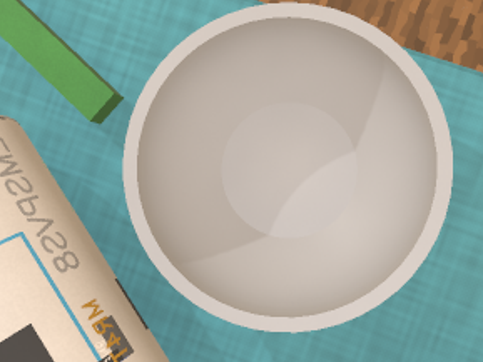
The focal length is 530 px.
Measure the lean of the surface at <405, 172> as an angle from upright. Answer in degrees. 41°
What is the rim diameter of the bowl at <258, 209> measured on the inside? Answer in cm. 8 cm
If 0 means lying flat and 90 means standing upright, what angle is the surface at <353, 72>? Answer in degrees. 49°
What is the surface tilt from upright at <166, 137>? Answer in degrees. 35°
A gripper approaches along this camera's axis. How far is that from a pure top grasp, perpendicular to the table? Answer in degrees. 9°
